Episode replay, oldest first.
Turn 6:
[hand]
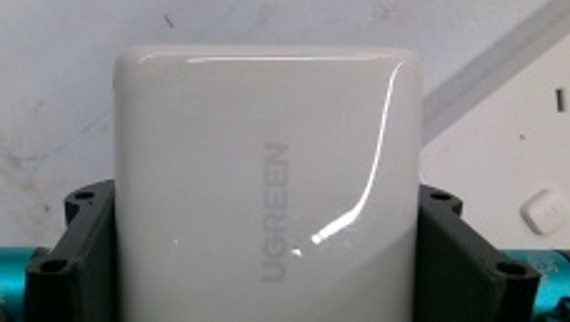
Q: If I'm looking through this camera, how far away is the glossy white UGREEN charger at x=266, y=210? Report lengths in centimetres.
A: Around 8.6 cm.
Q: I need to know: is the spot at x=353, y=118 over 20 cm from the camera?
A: No.
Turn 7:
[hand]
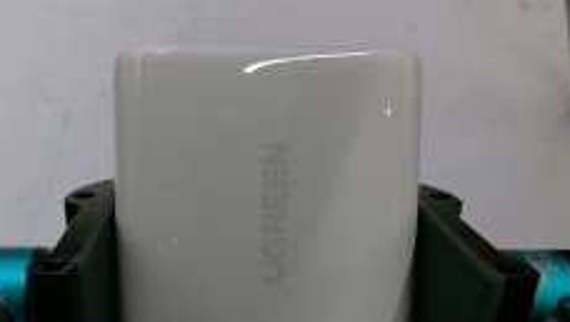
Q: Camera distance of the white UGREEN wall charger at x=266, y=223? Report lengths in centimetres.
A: Around 7.8 cm.
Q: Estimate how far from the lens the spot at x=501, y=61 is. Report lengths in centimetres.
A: Around 37.4 cm.
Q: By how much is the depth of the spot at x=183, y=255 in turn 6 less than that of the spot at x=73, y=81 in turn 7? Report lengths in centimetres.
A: 25.6 cm.
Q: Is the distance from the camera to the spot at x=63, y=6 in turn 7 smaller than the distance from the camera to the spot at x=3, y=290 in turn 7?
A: No.
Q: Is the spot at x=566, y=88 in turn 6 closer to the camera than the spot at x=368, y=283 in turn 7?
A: No.
